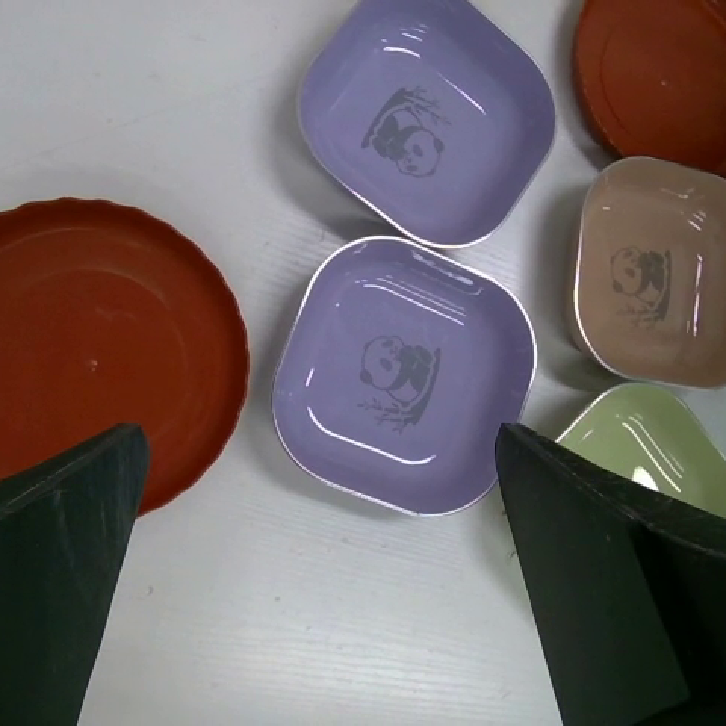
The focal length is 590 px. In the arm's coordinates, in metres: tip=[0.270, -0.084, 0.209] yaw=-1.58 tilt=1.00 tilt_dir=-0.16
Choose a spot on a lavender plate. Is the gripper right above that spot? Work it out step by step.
Lavender plate: pixel (409, 359)
Where the gripper would land: (252, 431)
Error right in the picture: about 0.096 m
Error up in the picture: about 0.044 m
Picture right, in the arm's axes = (cos(yaw), sin(yaw)) = (cos(-1.58), sin(-1.58)) = (-0.009, -1.000)
Picture up, in the arm's axes = (-sin(yaw), cos(yaw)) = (1.000, -0.009)
Move = error right * picture right + error up * picture up = 0.096 * (-0.009, -1.000) + 0.044 * (1.000, -0.009) = (0.043, -0.096) m
New position = tip + move = (0.270, -0.084) + (0.043, -0.096) = (0.313, -0.180) m
Distance to move = sqrt(0.043^2 + (-0.096)^2) = 0.105 m
Lined up (within 0.02 m)? 0.105 >= 0.02, so no
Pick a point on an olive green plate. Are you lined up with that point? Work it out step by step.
Olive green plate: pixel (637, 431)
Where the gripper would land: (252, 431)
Error right in the picture: about 0.253 m
Error up in the picture: about -0.002 m
Picture right, in the arm's axes = (cos(yaw), sin(yaw)) = (cos(-1.58), sin(-1.58)) = (-0.009, -1.000)
Picture up, in the arm's axes = (-sin(yaw), cos(yaw)) = (1.000, -0.009)
Move = error right * picture right + error up * picture up = 0.253 * (-0.009, -1.000) + (-0.002) * (1.000, -0.009) = (-0.004, -0.253) m
New position = tip + move = (0.270, -0.084) + (-0.004, -0.253) = (0.266, -0.337) m
Distance to move = sqrt((-0.004)^2 + (-0.253)^2) = 0.253 m
Lined up (within 0.02 m)? 0.253 >= 0.02, so no
